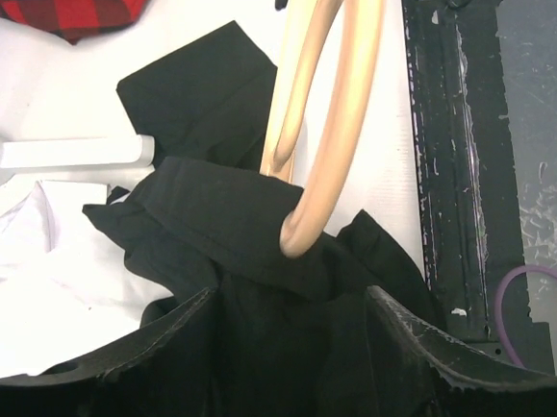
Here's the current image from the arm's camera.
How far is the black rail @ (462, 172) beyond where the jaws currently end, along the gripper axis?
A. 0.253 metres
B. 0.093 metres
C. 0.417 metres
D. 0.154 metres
A. 0.253 metres
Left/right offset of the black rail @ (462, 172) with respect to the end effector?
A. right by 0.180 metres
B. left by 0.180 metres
A. right by 0.180 metres
